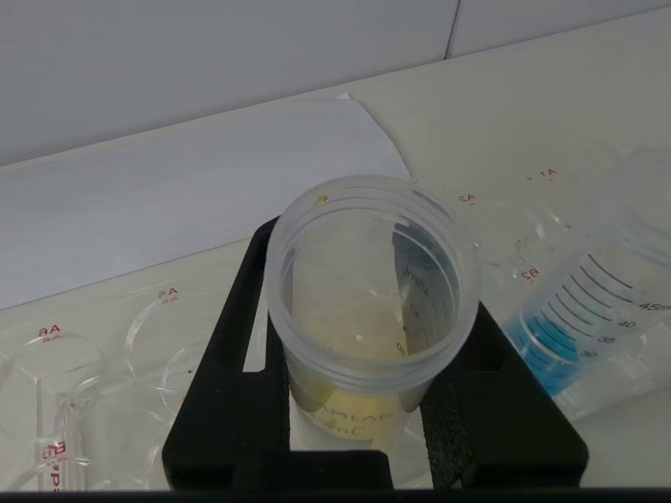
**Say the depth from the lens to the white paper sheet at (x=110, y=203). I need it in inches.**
10.1in

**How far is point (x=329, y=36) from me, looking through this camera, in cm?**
31.0cm

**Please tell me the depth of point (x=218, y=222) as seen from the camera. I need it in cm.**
25.0cm

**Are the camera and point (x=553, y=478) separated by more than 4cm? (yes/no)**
yes

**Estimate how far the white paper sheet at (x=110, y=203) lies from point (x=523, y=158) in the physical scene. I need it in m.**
0.257m

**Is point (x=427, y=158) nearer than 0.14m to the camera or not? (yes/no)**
no

